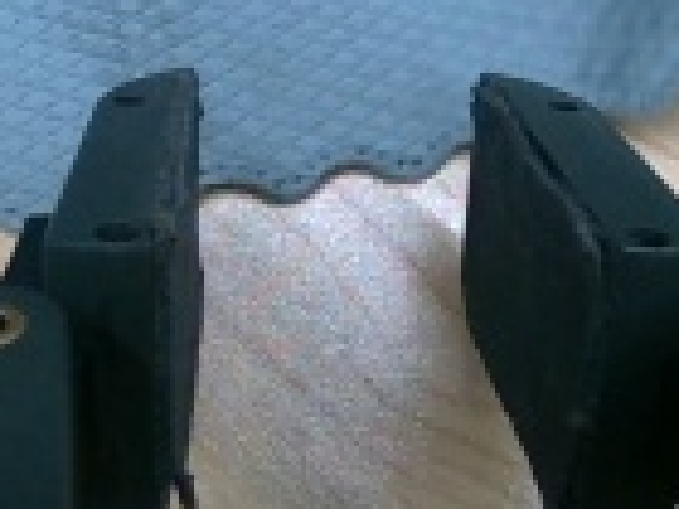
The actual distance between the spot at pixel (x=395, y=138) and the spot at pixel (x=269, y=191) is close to 1.5 centimetres.
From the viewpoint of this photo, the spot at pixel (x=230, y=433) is 10.4 centimetres away.
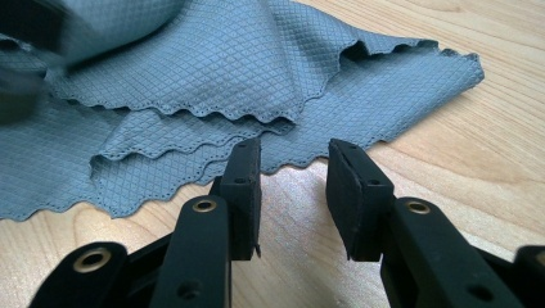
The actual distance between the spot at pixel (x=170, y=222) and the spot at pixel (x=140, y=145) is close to 3.6 centimetres.
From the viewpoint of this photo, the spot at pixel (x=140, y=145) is 11.7 centimetres away.
